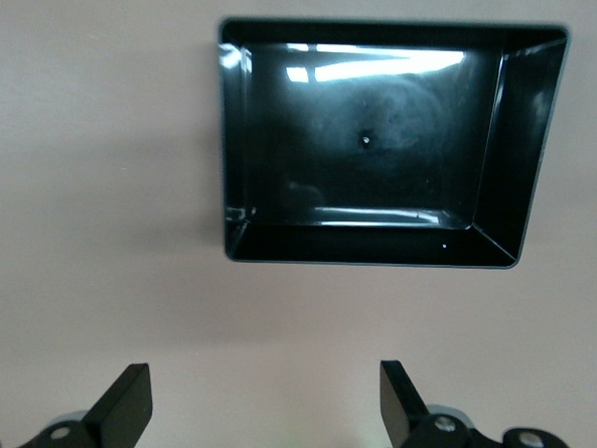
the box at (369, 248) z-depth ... 46.2 cm
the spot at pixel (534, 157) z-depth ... 40.3 cm
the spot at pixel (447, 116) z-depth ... 47.2 cm
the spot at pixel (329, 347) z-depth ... 57.7 cm
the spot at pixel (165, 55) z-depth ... 45.1 cm
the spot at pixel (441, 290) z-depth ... 54.6 cm
